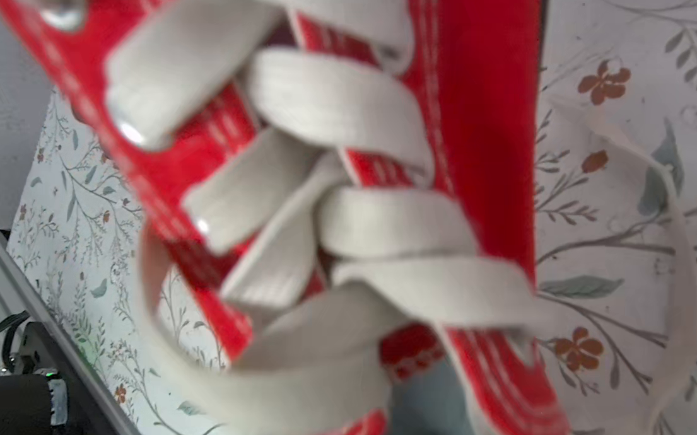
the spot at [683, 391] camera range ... 12.2 cm.
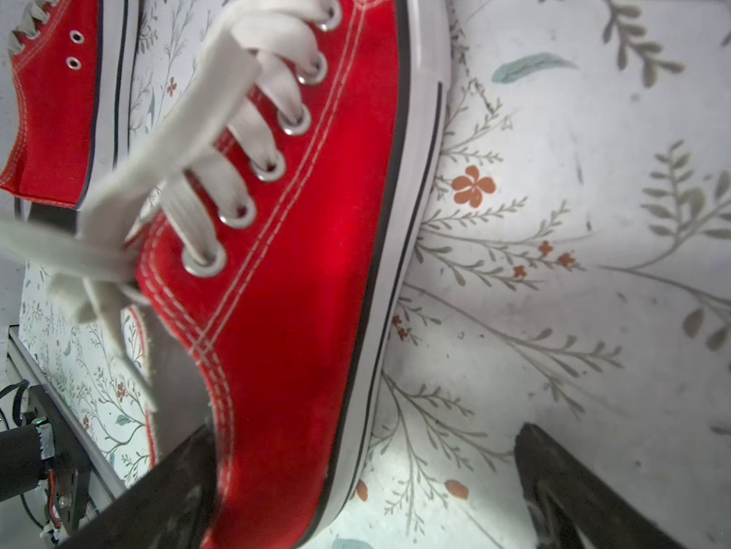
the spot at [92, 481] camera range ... 29.7 cm.
